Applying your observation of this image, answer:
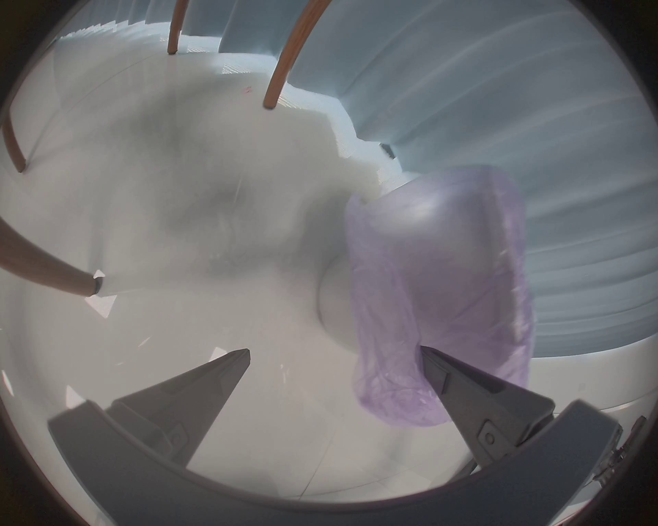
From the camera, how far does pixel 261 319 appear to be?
0.215 meters

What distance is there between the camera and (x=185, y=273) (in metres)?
0.176

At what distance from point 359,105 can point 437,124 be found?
0.183 metres

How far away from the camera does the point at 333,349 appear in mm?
262

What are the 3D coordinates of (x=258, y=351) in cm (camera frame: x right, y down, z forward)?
(-9.0, 11.2, 20.5)

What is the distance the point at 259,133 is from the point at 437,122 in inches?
15.09

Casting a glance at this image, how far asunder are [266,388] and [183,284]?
0.167 m

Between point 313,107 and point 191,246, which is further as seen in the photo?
point 313,107

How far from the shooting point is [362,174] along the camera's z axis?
37.8 centimetres

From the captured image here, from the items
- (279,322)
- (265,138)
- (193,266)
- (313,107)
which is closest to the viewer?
(193,266)

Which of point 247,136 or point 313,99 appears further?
point 313,99

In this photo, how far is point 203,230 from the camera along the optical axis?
19.5 cm

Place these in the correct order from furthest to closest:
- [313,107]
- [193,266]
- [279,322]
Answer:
[313,107], [279,322], [193,266]

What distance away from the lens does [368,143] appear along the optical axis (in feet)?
1.382

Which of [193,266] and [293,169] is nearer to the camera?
[193,266]

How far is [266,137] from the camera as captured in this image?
264 mm

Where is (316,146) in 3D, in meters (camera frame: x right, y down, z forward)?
(-0.024, -0.239, 0.322)

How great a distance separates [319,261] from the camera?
0.917ft

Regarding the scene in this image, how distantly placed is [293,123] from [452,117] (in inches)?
13.53

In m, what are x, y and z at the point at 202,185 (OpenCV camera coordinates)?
(-0.173, -0.108, 0.200)

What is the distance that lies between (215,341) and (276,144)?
32.2 cm

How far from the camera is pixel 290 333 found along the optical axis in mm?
233

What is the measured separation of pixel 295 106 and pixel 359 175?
0.716 ft
